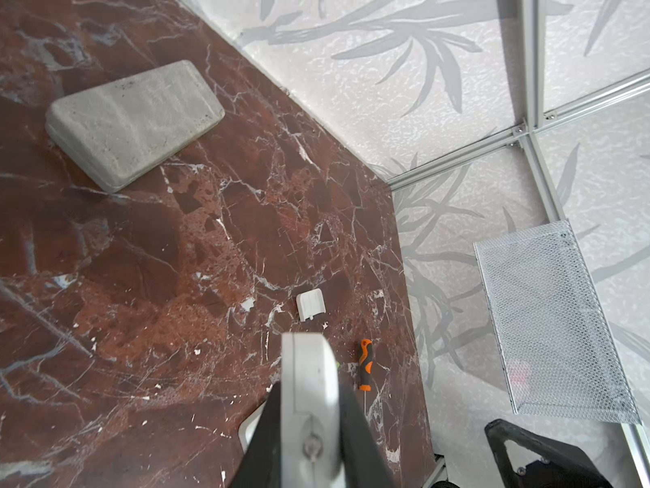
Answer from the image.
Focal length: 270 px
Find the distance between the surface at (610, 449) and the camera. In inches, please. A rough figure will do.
~22 in
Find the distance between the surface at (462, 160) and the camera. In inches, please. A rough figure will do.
~32 in
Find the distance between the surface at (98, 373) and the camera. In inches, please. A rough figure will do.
~8 in
